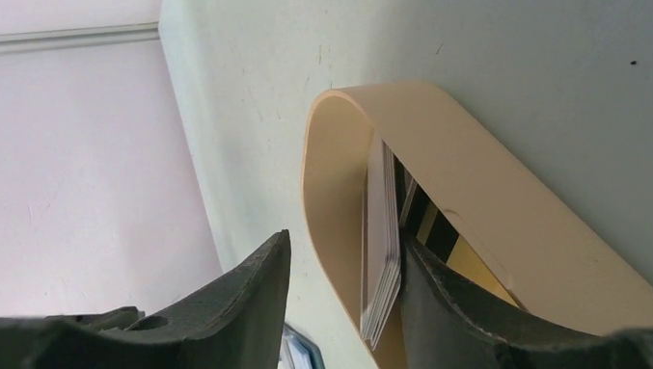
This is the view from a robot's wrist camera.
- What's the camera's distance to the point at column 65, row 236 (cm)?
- That's 89.3cm.
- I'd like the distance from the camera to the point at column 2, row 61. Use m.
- Approximately 0.844m.
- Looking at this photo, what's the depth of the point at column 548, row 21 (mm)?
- The camera is 117mm from the point at column 548, row 21.
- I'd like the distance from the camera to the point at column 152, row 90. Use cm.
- 95.7cm from the camera.
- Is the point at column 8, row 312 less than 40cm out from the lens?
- no
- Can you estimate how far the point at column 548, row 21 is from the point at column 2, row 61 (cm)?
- Straight line: 102.7cm.
